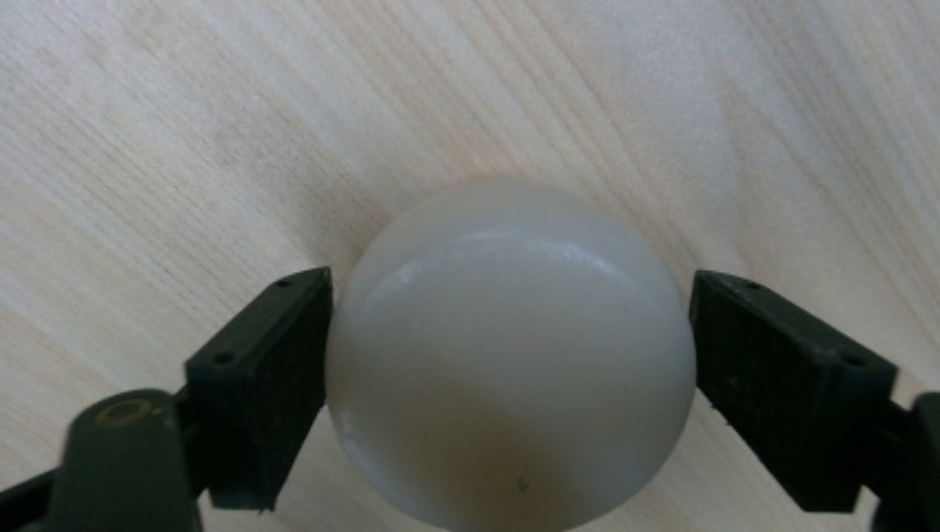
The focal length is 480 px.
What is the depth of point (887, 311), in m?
0.12
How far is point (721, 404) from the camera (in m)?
0.08
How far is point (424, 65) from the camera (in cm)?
9.6
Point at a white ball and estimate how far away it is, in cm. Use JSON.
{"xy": [511, 351], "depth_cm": 7.2}
